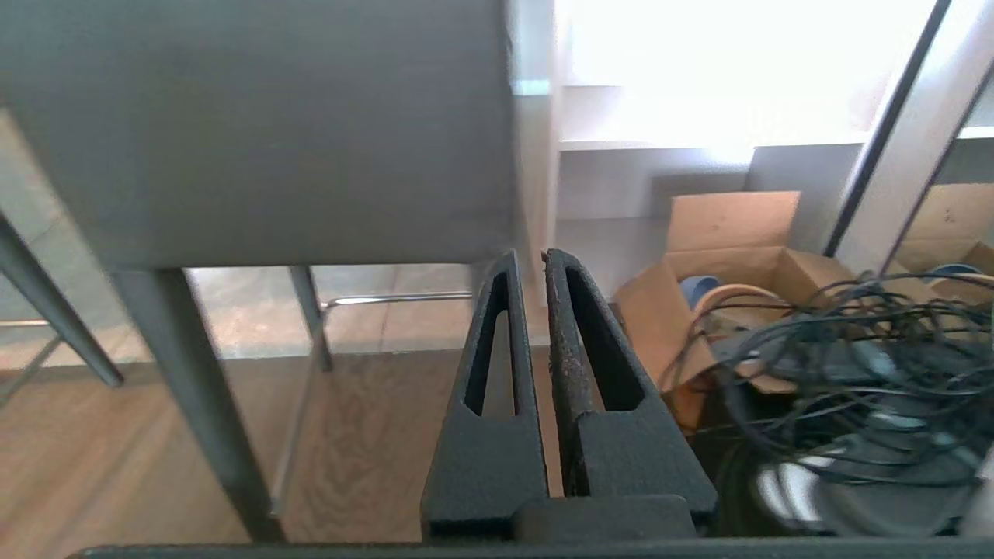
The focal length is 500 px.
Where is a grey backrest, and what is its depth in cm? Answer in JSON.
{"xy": [264, 133], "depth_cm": 34.9}
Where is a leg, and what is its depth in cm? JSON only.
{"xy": [153, 289], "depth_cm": 44.7}
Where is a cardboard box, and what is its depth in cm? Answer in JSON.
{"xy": [730, 227], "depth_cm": 91.5}
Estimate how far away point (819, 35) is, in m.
1.017
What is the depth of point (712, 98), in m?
0.954
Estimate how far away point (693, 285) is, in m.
0.920
